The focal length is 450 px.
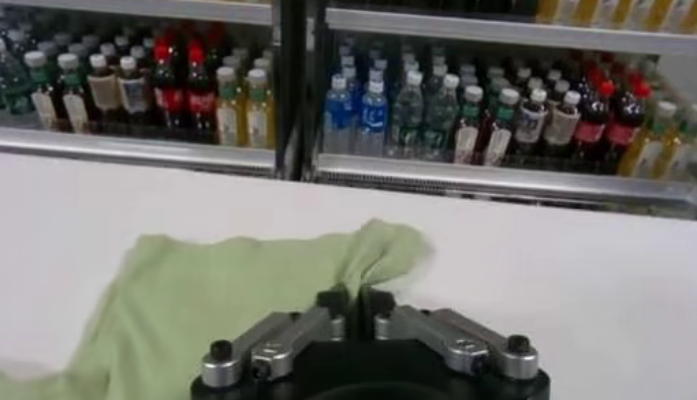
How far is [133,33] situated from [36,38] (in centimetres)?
21.8

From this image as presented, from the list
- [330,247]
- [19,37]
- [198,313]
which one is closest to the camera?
[198,313]

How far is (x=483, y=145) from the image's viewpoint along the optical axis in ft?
3.559

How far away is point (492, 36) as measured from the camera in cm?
91.7

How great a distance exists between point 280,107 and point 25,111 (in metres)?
0.639

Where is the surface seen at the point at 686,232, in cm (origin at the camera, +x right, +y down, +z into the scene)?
(21.7, 2.1, 29.0)

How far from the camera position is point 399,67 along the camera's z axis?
3.511 ft

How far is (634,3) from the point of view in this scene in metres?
0.895

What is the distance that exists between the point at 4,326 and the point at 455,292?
213 millimetres

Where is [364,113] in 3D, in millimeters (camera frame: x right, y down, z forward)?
(35, -194, 1028)

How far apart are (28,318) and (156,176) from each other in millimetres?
116

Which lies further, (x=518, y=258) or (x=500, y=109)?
(x=500, y=109)

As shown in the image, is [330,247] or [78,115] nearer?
[330,247]

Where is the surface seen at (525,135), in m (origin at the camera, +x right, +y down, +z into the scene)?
(0.405, -0.147, 1.042)

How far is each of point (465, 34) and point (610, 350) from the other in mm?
816

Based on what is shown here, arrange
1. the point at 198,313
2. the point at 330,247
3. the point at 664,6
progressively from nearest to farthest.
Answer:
1. the point at 198,313
2. the point at 330,247
3. the point at 664,6

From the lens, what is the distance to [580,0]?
2.957 feet

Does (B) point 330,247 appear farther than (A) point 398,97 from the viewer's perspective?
No

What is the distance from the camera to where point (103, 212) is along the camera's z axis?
264 mm

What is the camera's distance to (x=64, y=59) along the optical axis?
3.276 ft

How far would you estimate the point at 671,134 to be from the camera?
1034 millimetres

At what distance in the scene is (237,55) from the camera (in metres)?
1.080

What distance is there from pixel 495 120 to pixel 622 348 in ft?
2.886
